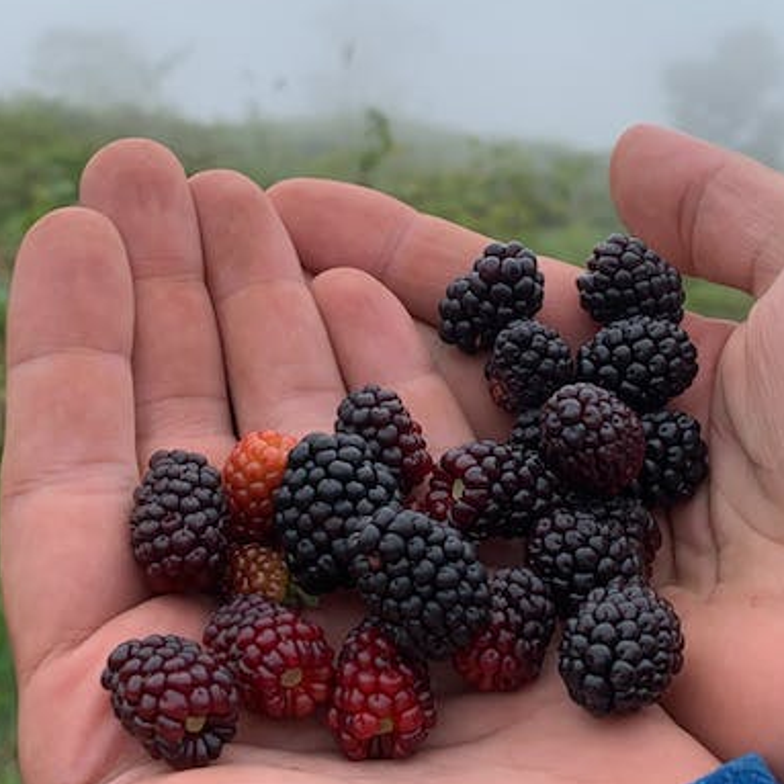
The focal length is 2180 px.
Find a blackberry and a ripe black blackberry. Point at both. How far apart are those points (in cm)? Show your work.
Blackberry: pixel (328, 506), depth ≈ 29.7 cm
Ripe black blackberry: pixel (420, 580), depth ≈ 28.2 cm
Gap in the image plane ≈ 1.5 cm
Depth gap = 29.7 - 28.2 = 1.5 cm
Total distance = √(gap in the image plane² + depth gap²) = √(1.5² + 1.5²) = 2.1 cm
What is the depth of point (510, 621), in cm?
28.6
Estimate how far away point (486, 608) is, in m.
0.286
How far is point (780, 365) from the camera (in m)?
0.311
